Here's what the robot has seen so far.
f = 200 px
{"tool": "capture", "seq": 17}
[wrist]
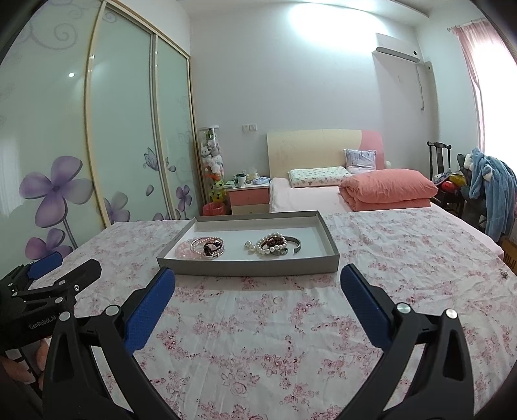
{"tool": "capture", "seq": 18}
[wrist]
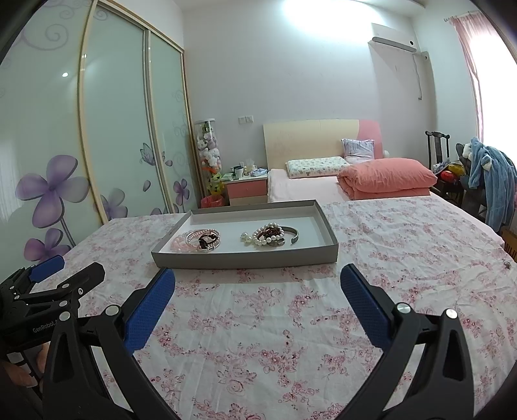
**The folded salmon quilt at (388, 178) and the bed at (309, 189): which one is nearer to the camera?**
The folded salmon quilt.

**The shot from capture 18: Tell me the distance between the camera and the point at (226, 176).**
216.2 centimeters.

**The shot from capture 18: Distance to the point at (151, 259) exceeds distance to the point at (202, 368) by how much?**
20.9 centimeters.

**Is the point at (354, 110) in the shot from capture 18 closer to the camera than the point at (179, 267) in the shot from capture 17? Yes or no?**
No.

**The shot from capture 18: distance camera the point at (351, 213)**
44.4 centimeters.

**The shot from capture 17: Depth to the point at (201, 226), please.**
51.2 centimeters.

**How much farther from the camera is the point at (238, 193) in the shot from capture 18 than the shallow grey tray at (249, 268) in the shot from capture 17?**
185.5 centimeters.

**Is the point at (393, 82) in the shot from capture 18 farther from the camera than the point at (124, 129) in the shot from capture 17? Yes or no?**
Yes.

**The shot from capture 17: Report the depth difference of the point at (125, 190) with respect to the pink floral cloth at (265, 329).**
92.1 centimeters.

